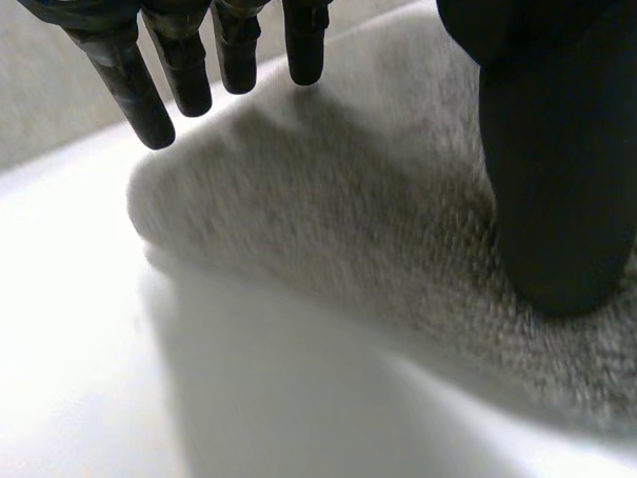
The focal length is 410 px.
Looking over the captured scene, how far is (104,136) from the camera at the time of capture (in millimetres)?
570

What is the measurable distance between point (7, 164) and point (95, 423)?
427 mm

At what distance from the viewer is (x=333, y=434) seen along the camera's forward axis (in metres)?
0.264

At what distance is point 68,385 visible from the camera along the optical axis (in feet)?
1.028

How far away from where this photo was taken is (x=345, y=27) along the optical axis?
2.380ft

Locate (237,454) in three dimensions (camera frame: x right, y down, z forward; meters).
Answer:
(-0.052, 0.139, 0.264)

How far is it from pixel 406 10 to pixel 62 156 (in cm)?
63.1

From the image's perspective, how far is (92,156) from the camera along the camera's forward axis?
1.723ft

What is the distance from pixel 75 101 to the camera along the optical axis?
1.847ft

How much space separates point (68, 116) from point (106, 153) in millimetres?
99

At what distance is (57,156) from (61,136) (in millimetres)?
36

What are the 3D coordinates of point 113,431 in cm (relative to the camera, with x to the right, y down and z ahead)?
(-14.3, 13.4, 28.6)

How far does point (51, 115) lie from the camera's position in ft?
1.818

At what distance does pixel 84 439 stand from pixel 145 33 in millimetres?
521

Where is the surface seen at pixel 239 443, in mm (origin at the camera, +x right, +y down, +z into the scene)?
(-52, 134, 268)

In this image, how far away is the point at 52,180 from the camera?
50.1cm

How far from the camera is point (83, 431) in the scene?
11.37 inches

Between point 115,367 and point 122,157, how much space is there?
0.296 meters
